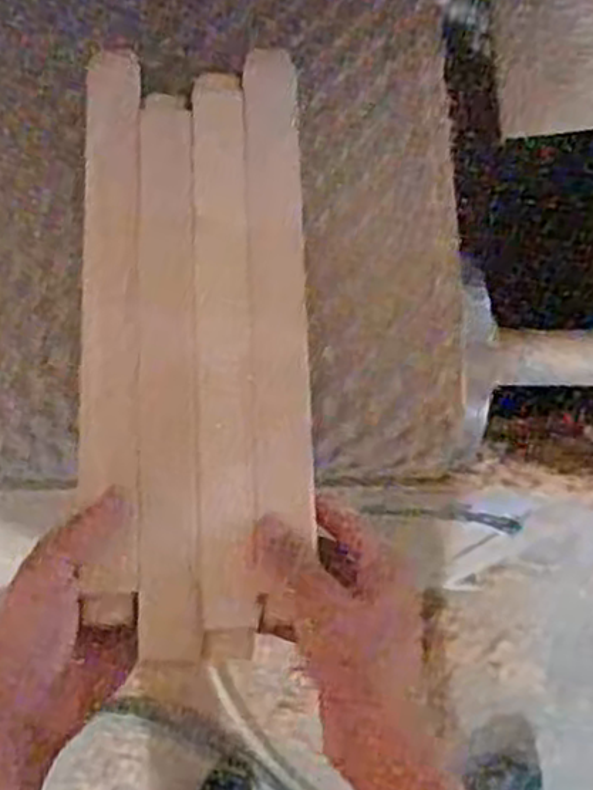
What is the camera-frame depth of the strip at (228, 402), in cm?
54.4
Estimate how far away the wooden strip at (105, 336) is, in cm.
54.5
